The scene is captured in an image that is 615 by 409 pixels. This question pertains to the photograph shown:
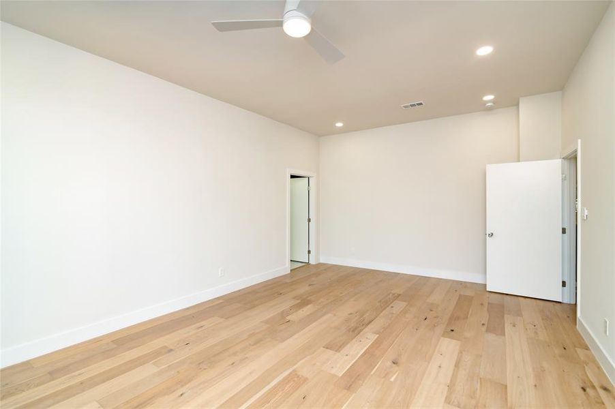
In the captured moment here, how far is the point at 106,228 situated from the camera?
3006 millimetres

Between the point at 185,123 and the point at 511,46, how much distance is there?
3.82 metres

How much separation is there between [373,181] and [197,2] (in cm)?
445

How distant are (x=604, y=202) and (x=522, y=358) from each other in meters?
1.50

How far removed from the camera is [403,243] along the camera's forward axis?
5500mm

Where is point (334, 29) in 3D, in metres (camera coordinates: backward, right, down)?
(-2.48, 0.24, -1.56)

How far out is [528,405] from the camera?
1.88 meters

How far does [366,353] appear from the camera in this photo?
2.56 metres

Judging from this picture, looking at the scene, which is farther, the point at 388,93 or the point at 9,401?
the point at 388,93

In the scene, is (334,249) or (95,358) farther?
(334,249)

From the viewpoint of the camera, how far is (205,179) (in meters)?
4.02

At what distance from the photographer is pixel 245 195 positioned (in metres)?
4.66

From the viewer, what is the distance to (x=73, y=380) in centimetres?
222

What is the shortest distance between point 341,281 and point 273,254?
4.40 feet

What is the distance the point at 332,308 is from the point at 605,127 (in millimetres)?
3254

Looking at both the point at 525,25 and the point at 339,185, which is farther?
the point at 339,185

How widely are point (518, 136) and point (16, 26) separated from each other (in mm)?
6281

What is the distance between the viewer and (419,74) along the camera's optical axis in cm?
334

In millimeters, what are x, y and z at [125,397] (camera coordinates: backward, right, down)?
(-2000, -1310, 1388)

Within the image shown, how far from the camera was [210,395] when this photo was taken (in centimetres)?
201

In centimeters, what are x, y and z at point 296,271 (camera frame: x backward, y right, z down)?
(-568, -22, 137)

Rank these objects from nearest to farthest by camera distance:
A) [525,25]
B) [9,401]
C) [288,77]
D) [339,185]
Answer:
1. [9,401]
2. [525,25]
3. [288,77]
4. [339,185]

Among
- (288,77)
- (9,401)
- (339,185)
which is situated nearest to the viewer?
(9,401)
